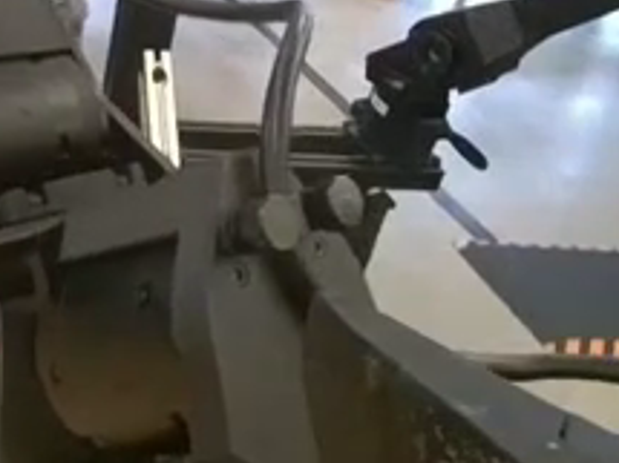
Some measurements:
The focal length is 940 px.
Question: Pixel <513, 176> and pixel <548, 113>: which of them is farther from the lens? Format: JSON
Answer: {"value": "pixel <548, 113>"}

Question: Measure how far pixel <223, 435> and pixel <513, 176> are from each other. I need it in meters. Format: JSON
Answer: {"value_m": 3.11}

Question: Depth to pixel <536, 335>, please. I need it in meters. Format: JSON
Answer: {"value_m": 2.39}

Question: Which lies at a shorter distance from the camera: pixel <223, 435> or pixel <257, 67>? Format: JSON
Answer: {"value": "pixel <223, 435>"}

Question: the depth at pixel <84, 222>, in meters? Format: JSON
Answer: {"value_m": 0.23}

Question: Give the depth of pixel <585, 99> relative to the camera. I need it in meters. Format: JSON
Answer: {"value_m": 4.20}

